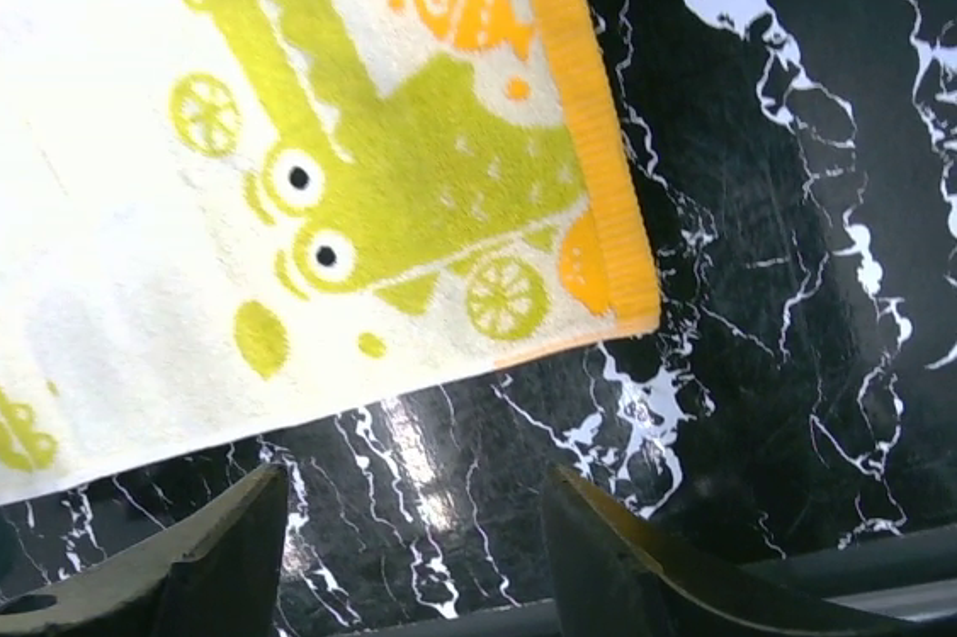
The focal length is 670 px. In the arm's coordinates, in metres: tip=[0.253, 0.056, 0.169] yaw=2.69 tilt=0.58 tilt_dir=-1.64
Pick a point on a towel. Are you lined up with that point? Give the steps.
Towel: at (187, 216)
Where the gripper would land: (502, 322)
Gap right in the image ≈ -0.147 m
Gap up in the image ≈ 0.044 m
Image right, in the arm's axes = (cos(yaw), sin(yaw)) = (cos(2.69), sin(2.69)) = (-0.900, 0.436)
Image up, in the arm's axes = (-sin(yaw), cos(yaw)) = (-0.436, -0.900)
Move = gap right × image right + gap up × image up = -0.147 × (-0.900, 0.436) + 0.044 × (-0.436, -0.900) = (0.113, -0.104) m
Goal = tip + move = (0.253, 0.056) + (0.113, -0.104) = (0.366, -0.048) m
Length of the move = √(0.113² + (-0.104)²) = 0.154 m
Lined up (within 0.02 m)? 0.154 ≥ 0.02, so no
